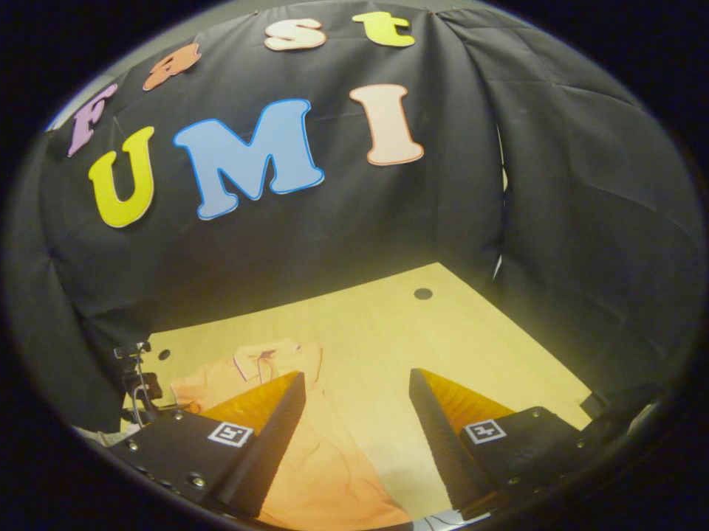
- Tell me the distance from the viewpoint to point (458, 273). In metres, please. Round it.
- Around 0.80 metres.
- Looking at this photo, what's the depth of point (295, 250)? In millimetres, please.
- 677 millimetres from the camera.
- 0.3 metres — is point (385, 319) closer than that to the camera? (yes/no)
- no
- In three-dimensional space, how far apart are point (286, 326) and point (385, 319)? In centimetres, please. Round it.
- Somewhere around 27 centimetres.
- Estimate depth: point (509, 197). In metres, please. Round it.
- Maybe 0.61 metres.
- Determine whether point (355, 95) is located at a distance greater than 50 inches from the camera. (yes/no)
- no
